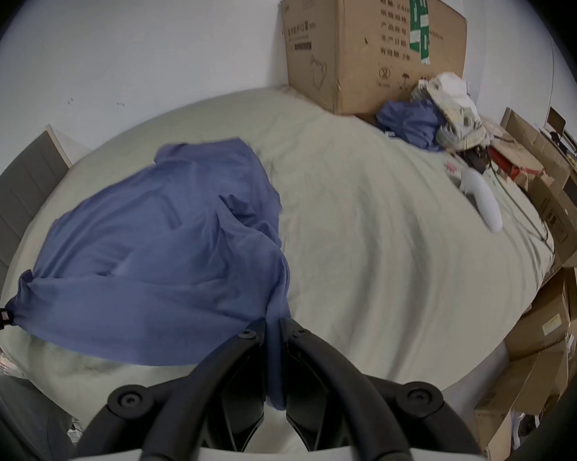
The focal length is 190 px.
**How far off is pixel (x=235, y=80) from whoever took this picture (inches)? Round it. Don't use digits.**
thirty-one inches

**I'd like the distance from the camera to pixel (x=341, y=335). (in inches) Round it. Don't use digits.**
six inches

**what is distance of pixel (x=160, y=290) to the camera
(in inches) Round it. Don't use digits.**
six inches

